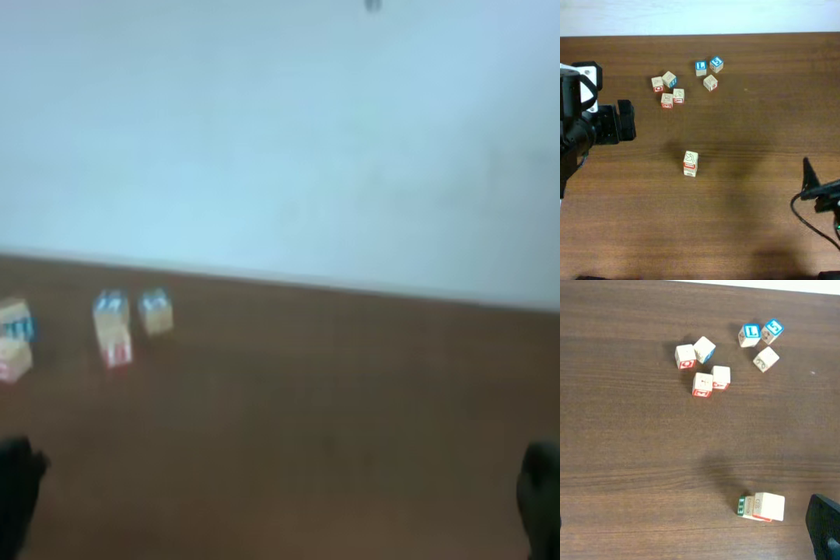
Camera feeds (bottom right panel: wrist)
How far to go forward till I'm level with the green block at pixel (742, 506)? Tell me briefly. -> Approx. 229 millimetres.
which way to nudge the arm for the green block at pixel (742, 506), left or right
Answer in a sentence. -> I'm going with right.
